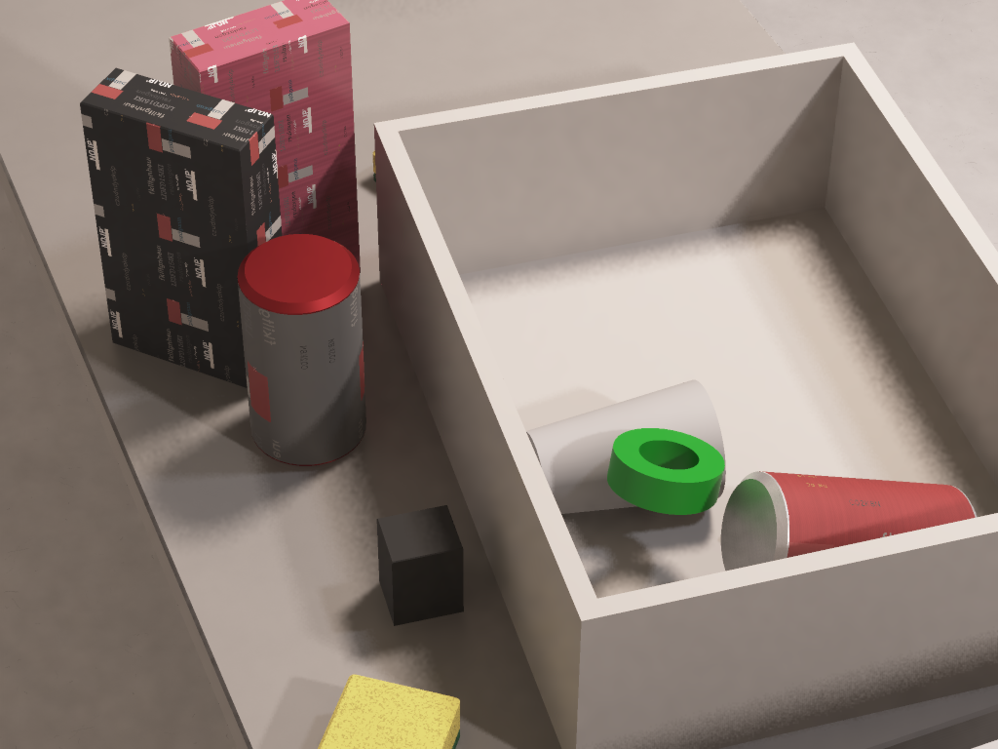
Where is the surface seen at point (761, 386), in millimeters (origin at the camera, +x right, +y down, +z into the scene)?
(154, 7, 1419)

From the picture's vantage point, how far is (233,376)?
1.42m

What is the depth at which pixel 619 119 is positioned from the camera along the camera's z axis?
1446mm

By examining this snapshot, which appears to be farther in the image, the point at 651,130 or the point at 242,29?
the point at 651,130

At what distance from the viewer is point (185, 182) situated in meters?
1.33

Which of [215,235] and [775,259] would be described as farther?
[775,259]

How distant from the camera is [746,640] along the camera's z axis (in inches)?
46.19

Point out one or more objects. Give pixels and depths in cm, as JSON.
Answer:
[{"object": "block", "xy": [420, 565], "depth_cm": 125.8}]

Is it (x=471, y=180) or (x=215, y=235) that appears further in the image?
(x=471, y=180)

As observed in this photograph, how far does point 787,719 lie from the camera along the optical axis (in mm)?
1226

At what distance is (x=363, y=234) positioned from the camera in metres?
1.52

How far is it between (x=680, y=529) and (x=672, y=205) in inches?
10.03

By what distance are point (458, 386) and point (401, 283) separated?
131 millimetres

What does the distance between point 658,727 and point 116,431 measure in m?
0.38

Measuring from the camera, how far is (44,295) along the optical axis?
2.45 metres

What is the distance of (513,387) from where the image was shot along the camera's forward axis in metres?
1.42

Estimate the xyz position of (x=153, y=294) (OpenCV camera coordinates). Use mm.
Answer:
(-200, -46, 1403)

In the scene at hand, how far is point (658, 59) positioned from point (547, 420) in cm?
37.0
